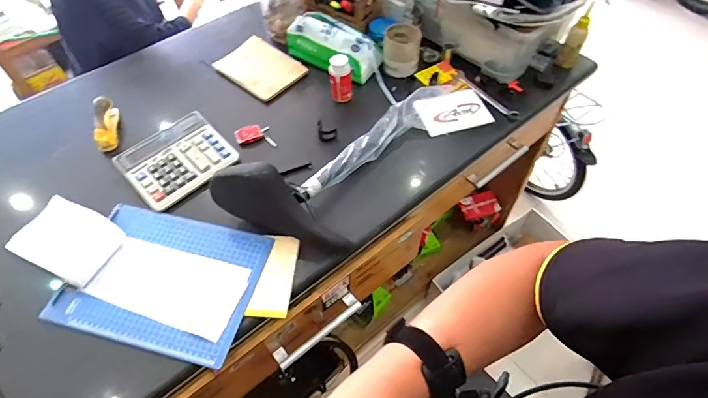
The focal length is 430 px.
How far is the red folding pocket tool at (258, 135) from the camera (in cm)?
89.2
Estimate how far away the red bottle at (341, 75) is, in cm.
93.2
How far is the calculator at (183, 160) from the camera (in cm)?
85.1
